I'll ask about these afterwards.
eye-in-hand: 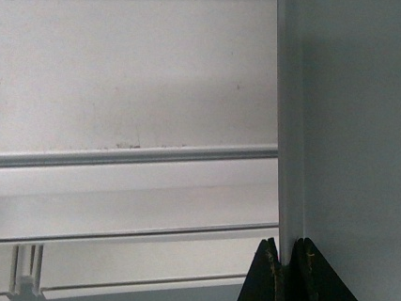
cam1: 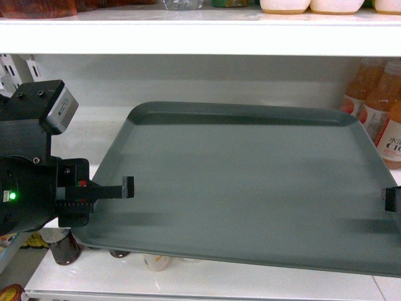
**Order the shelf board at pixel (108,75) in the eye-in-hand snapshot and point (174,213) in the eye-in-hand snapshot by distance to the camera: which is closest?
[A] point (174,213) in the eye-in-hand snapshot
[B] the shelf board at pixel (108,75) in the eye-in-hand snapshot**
[B] the shelf board at pixel (108,75) in the eye-in-hand snapshot

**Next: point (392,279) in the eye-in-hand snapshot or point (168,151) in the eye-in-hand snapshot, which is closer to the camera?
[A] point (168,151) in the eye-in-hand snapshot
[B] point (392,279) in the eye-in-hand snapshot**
[B] point (392,279) in the eye-in-hand snapshot

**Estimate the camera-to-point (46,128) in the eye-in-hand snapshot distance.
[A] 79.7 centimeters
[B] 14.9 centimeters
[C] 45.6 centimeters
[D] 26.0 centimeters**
[D] 26.0 centimeters

